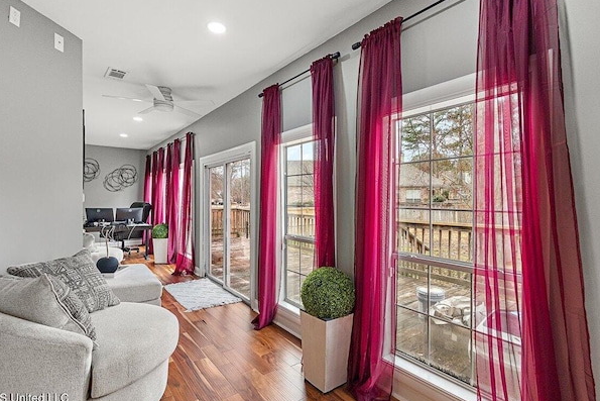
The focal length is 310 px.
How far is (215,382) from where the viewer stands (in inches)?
93.2

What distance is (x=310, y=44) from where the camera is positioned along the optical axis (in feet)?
9.64

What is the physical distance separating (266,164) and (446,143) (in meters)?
1.92

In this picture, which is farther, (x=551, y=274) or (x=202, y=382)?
(x=202, y=382)

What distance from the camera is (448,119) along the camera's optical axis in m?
2.05

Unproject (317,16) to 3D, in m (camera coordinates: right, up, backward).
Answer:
(0.14, 1.46, -2.48)

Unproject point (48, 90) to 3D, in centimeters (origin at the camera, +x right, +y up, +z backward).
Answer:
(-212, 93, -264)

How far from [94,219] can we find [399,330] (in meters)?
7.44

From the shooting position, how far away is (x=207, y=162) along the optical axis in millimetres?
5191

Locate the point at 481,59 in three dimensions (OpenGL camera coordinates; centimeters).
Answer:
(96, 75, -164)

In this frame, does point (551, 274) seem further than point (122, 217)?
No

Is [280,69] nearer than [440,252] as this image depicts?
No

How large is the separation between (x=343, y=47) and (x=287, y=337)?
2.76 meters

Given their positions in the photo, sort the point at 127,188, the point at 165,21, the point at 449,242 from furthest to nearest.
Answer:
the point at 127,188 → the point at 165,21 → the point at 449,242

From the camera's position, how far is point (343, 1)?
2.28 meters

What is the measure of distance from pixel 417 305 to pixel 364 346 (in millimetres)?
484

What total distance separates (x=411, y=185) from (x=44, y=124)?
2999 millimetres

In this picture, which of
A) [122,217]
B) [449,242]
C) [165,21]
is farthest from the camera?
[122,217]

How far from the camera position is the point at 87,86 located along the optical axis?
402cm

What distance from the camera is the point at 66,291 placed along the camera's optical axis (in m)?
1.90

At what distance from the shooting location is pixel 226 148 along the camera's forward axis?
4609mm

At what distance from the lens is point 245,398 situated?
7.13ft

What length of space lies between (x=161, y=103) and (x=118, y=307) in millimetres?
2624
